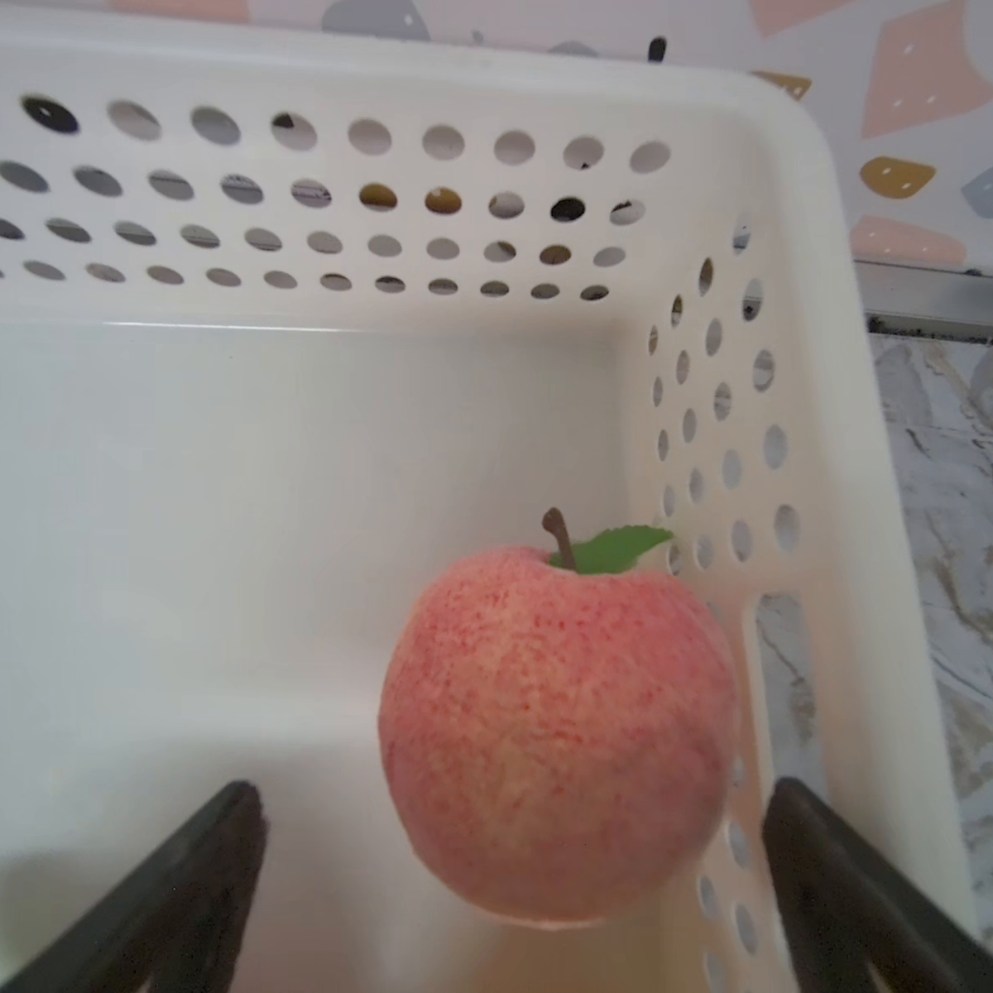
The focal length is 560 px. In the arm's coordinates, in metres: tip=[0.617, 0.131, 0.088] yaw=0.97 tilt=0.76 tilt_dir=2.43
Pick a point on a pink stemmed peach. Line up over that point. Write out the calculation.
Pink stemmed peach: at (556, 731)
Going straight down, the gripper lands at: (518, 811)
Offset right in the picture ≈ 0.005 m
Offset up in the picture ≈ 0.013 m
Picture right, in the arm's axes = (cos(yaw), sin(yaw)) = (cos(0.97), sin(0.97)) = (0.565, 0.825)
Picture up, in the arm's axes = (-sin(yaw), cos(yaw)) = (-0.825, 0.565)
Move = offset right × picture right + offset up × picture up = 0.005 × (0.565, 0.825) + 0.013 × (-0.825, 0.565) = (-0.008, 0.011) m
Goal = tip + move = (0.617, 0.131) + (-0.008, 0.011) = (0.609, 0.142) m
Length of the move = √((-0.008)² + 0.011²) = 0.014 m
Already lined up (within 0.02 m)? 0.014 < 0.02, so yes
